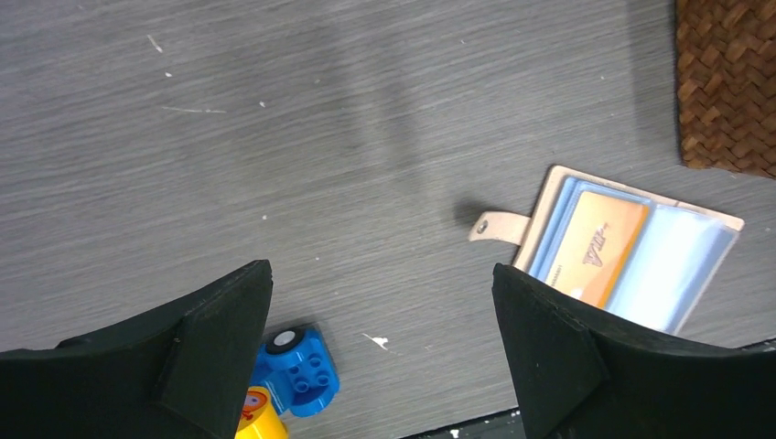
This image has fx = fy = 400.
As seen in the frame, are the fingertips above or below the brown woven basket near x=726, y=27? below
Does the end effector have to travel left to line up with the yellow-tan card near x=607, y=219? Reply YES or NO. NO
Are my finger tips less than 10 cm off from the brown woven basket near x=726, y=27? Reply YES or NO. NO
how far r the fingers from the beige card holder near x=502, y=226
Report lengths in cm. 15.4 cm
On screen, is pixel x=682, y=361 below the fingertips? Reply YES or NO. YES
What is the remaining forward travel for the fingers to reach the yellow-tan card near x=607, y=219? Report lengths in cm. 9.7 cm
